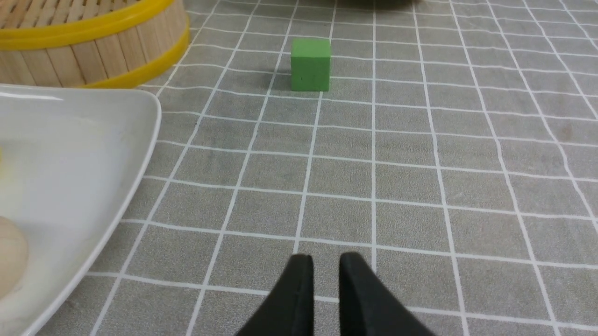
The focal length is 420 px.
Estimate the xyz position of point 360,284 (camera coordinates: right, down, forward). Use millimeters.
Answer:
(12, 24, 95)

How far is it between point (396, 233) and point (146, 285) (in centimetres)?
15.4

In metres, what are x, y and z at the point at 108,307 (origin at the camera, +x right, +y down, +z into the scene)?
(-0.109, 0.072, 0.232)

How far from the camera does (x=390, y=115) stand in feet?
1.210

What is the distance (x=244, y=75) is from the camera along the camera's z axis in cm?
41.1

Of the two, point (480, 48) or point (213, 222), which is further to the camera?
point (480, 48)

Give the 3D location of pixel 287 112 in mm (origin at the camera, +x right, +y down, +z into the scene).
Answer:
(-18, -55, 367)

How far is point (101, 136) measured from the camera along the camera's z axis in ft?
1.081

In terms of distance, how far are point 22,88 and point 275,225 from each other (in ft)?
0.798

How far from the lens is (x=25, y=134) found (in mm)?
330

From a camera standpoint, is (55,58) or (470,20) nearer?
(55,58)

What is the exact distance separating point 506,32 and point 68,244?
485 mm

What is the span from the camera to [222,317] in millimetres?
229

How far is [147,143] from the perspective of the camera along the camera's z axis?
0.300 meters

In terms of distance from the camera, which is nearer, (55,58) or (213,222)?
(213,222)

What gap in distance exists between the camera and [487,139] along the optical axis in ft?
1.140

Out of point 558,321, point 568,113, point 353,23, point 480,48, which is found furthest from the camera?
point 353,23

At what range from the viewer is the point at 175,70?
0.415 metres

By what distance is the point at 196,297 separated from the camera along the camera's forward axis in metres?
0.238

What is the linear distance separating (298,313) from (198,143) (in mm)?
270

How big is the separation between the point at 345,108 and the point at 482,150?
0.388 ft

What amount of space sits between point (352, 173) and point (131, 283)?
0.164 metres

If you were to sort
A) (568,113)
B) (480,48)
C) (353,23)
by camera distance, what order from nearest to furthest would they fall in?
(568,113), (480,48), (353,23)
